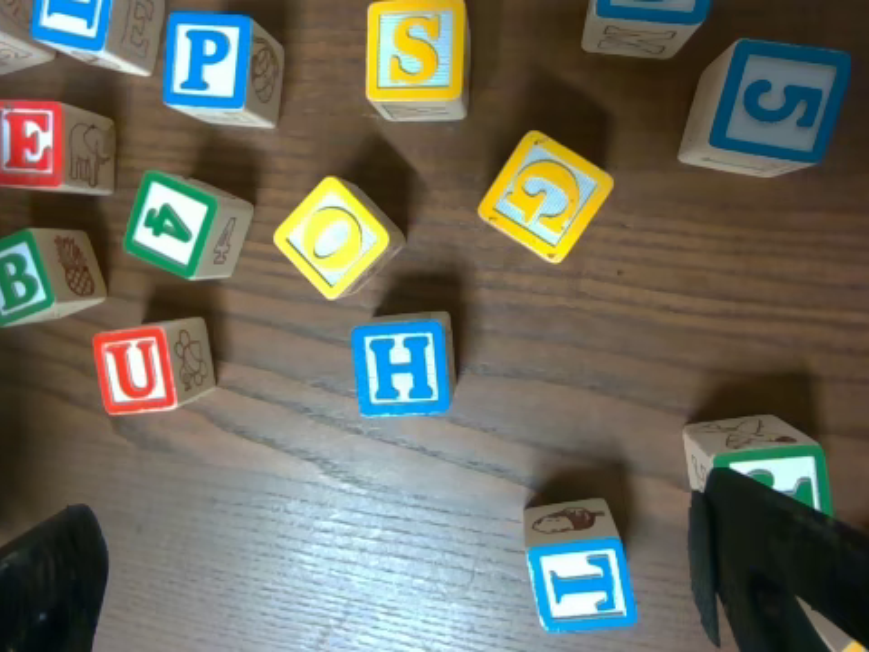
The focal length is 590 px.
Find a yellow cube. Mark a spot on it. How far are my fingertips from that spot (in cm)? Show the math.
Where the fingertips would meet: pixel (380, 538), depth ≈ 9.5 cm
Yellow cube: pixel (551, 189), depth ≈ 17.5 cm
Ahead = object depth - fingertip depth = 17.5 - 9.5 = 8.0 cm
Right of the fingertips ≈ 5.1 cm
Down from the fingertips ≈ -7.5 cm
Straight-line distance = √(ahead² + right² + down²) = √(8.0² + 5.1² + (-7.5)²) = 12.1 cm
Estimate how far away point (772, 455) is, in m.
0.171
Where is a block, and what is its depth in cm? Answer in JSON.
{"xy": [772, 87], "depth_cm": 16.0}
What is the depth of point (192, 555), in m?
0.250
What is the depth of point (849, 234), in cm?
18.7
